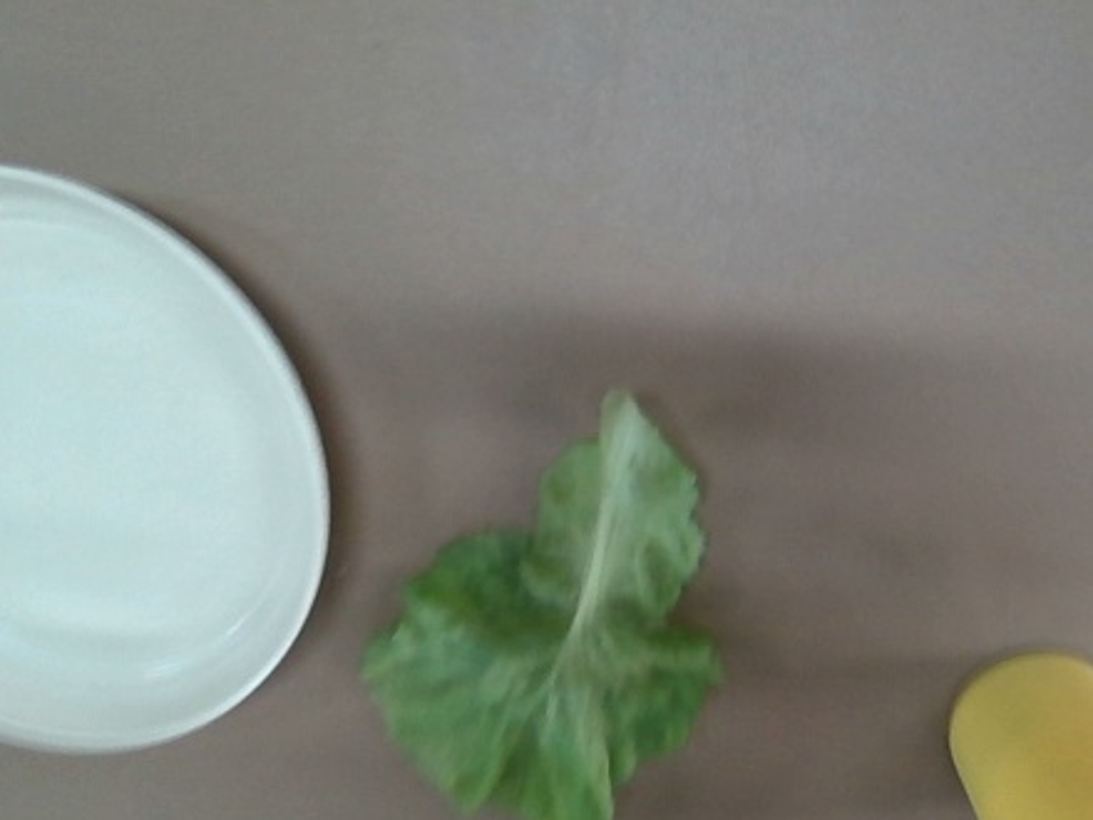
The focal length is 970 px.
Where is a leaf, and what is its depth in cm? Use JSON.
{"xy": [535, 674], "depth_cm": 33.8}
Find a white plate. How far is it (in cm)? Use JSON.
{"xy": [98, 475], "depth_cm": 33.7}
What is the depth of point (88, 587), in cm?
35.1
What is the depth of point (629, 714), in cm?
34.8
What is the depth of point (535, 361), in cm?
32.3
